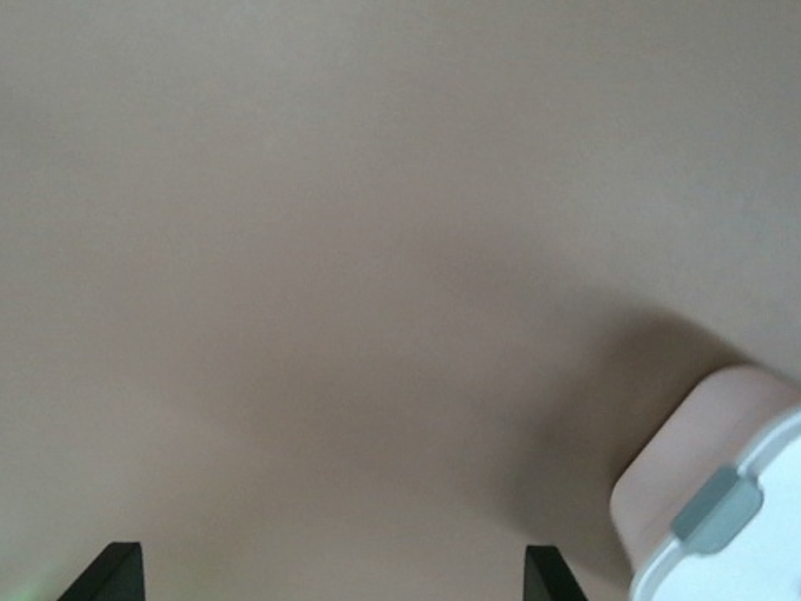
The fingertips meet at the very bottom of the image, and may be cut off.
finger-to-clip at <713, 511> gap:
0.38 metres
